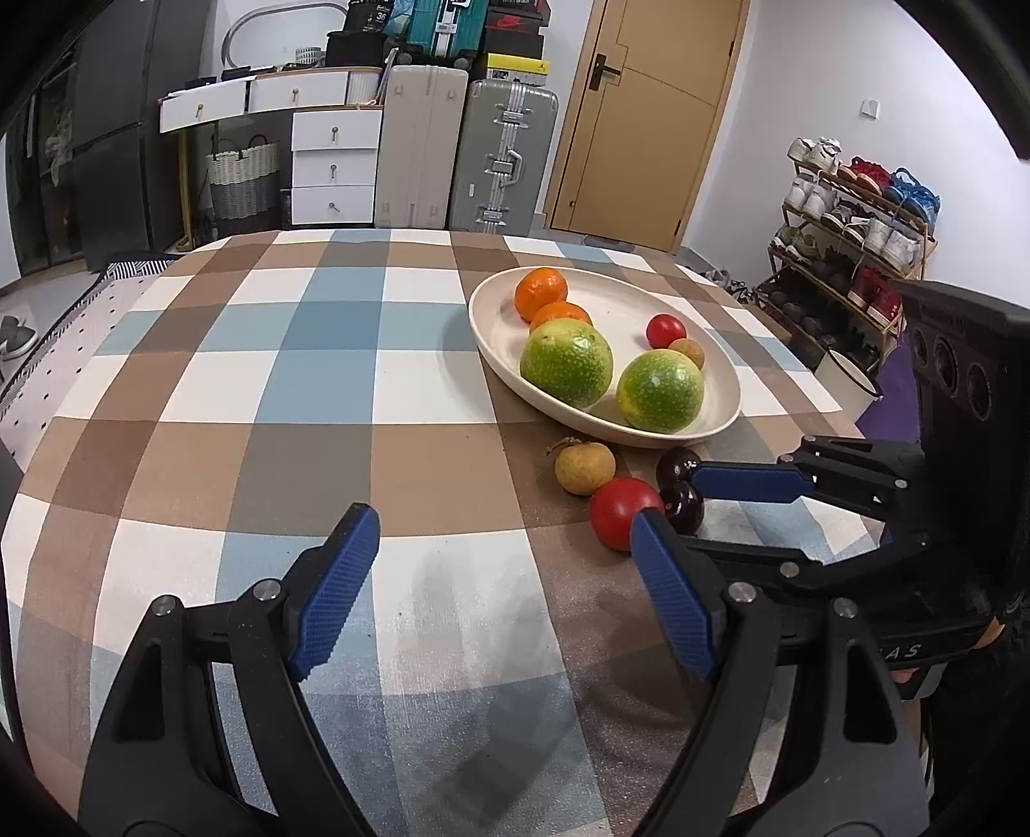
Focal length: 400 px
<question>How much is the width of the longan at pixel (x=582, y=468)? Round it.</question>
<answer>Around 3 cm</answer>
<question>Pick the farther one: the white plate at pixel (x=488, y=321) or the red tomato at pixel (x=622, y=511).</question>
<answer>The white plate</answer>
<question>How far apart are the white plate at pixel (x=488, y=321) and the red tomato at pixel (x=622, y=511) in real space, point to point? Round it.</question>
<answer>Around 16 cm</answer>
